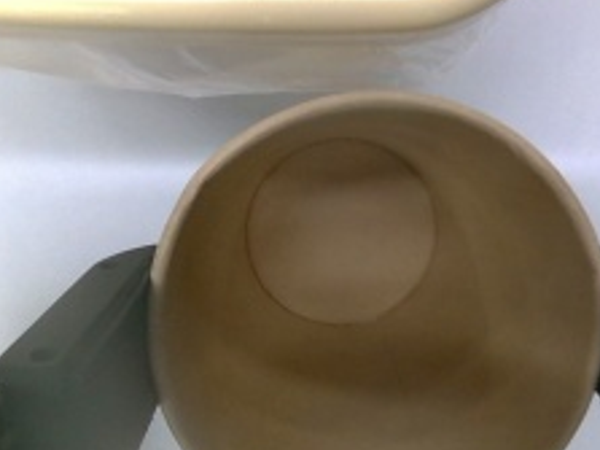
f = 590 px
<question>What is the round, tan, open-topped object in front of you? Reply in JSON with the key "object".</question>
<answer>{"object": "cup"}</answer>
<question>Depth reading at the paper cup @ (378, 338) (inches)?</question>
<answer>Somewhere near 6.8 inches.</answer>
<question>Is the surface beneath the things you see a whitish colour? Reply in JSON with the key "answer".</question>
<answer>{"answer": "yes"}</answer>
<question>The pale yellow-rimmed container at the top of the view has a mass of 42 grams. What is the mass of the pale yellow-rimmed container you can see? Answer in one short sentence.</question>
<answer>Its mass is 42 grams.</answer>
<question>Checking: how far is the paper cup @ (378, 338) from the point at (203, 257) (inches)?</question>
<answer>My estimate is 2.8 inches.</answer>
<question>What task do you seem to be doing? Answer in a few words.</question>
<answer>Gripping a cup</answer>
